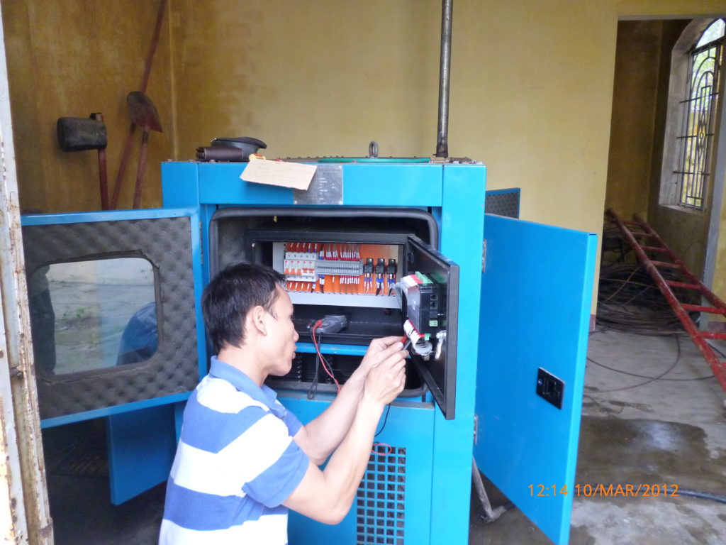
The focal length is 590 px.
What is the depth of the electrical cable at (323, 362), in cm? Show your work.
Edge pixels: (332, 319), (336, 391)
Actual size ≈ 18.4 cm
Apparent size = √((336 - 332)² + (391 - 319)²) = 72 px
Depth = focal length × actual size / apparent size = 590 × 18.4 / 72 = 150.8 cm
